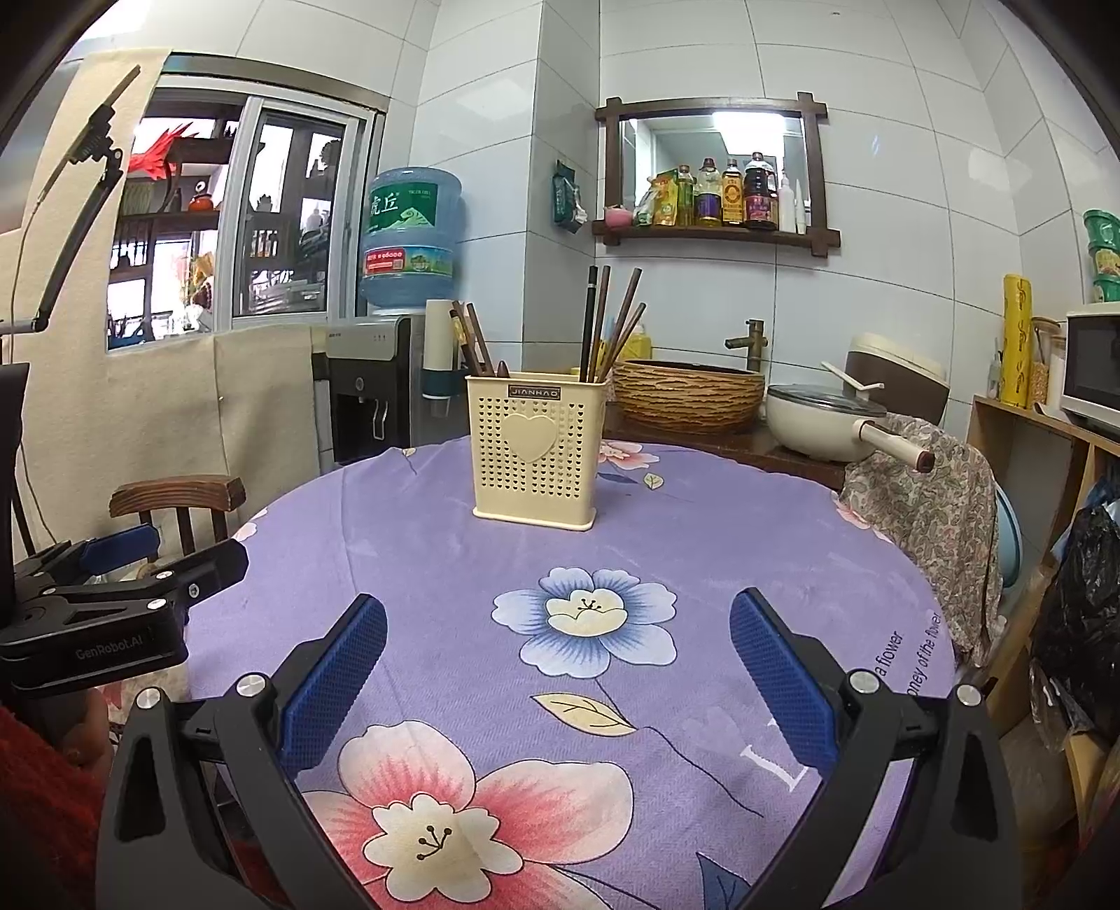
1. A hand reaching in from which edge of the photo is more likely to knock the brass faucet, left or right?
right
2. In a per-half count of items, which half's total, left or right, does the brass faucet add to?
right
